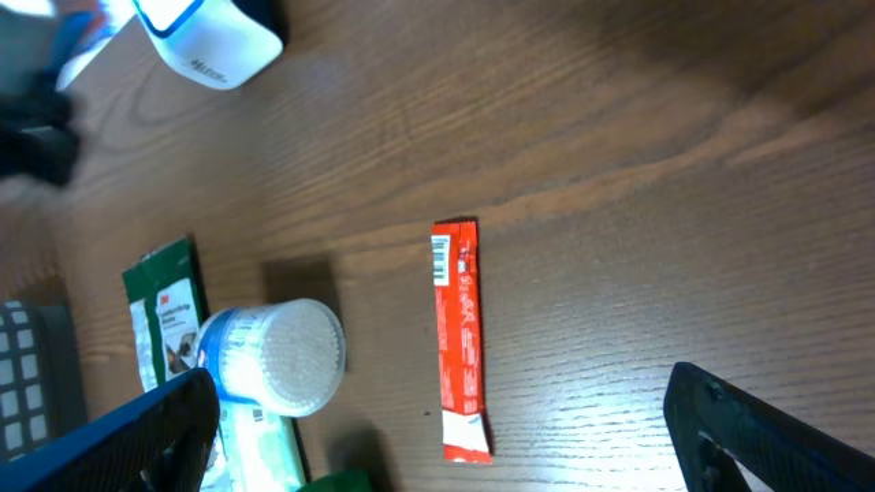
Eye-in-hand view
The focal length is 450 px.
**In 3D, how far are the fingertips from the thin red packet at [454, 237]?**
19.7cm away.

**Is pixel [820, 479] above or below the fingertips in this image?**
Pixel [820, 479] appears below the fingertips in the image.

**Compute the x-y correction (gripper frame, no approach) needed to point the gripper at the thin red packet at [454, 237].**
It's 1.2cm right and 4.4cm down.

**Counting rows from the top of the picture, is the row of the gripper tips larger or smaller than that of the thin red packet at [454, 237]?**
The row number is larger for the gripper tips.

